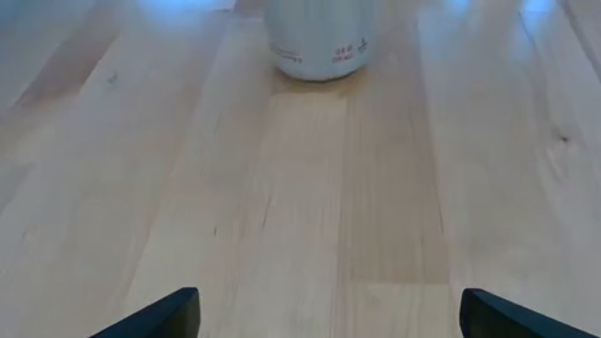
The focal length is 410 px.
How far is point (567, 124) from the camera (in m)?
0.213
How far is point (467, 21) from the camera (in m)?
0.279
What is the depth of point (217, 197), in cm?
21.3
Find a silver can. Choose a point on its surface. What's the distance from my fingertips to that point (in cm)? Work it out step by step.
Where the fingertips would meet: at (327, 305), depth ≈ 11.0 cm
Silver can: at (320, 41), depth ≈ 24.0 cm
Ahead = object depth - fingertip depth = 24.0 - 11.0 = 13.0 cm
Right of the fingertips ≈ 0.8 cm
Down from the fingertips ≈ -13.1 cm
Distance = sqrt(ahead^2 + right^2 + down^2) = sqrt(13.0^2 + 0.8^2 + (-13.1)^2) = 18.5 cm
